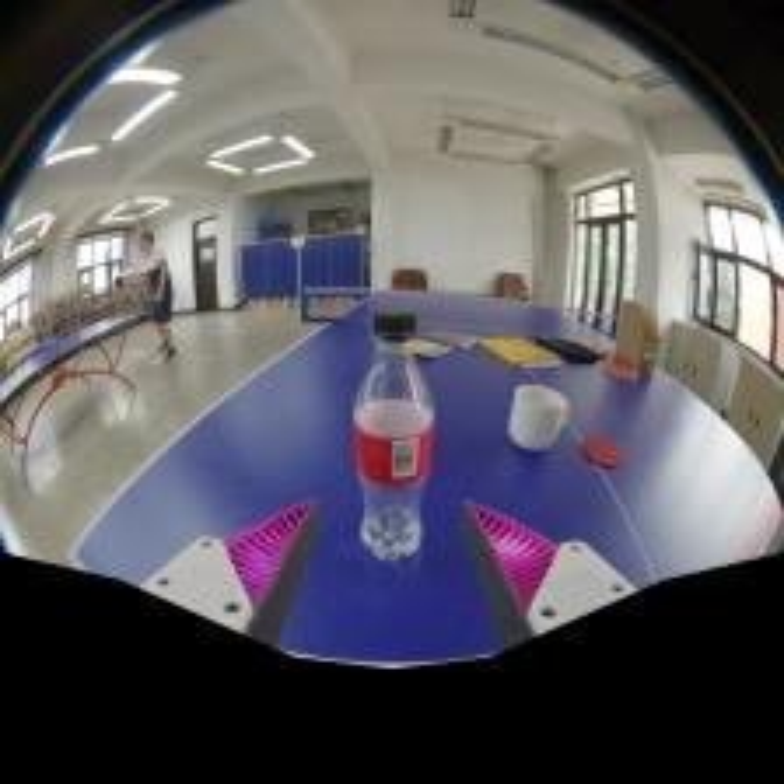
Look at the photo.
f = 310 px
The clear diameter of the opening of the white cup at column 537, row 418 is 8.1 centimetres.
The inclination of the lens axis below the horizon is 24°.
